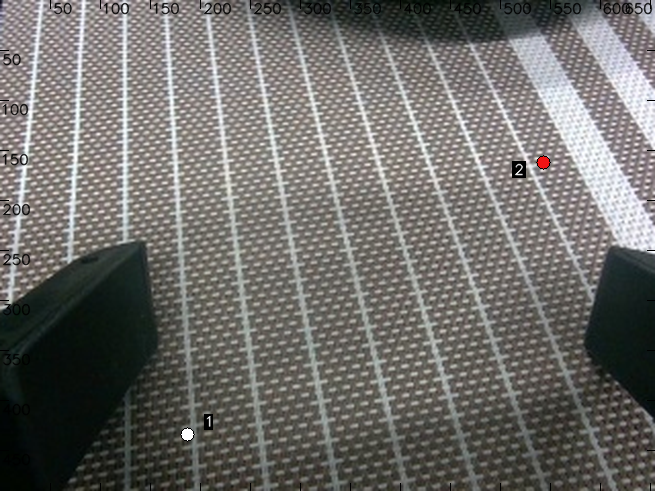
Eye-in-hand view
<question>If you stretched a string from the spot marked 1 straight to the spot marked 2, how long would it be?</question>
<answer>From the spot marked 1 to the spot marked 2 it is 10.5 cm.</answer>
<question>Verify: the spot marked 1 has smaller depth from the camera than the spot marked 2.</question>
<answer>Yes.</answer>
